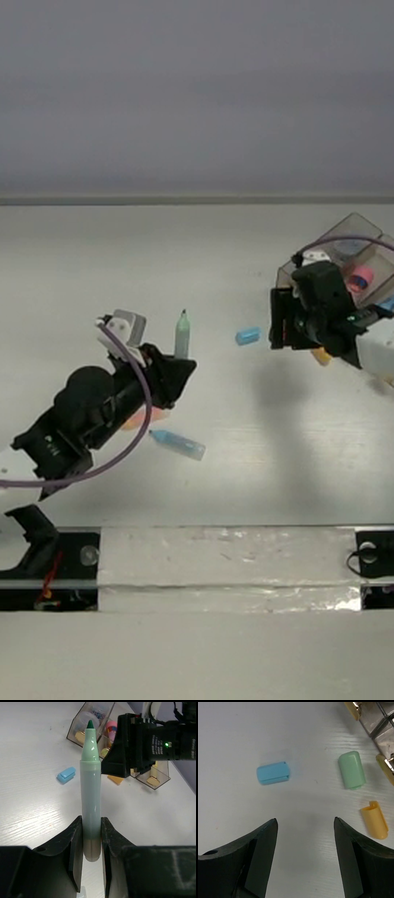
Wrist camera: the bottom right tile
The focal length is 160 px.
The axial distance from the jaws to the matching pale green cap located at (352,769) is 62 millimetres.
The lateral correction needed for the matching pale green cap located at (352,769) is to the right.
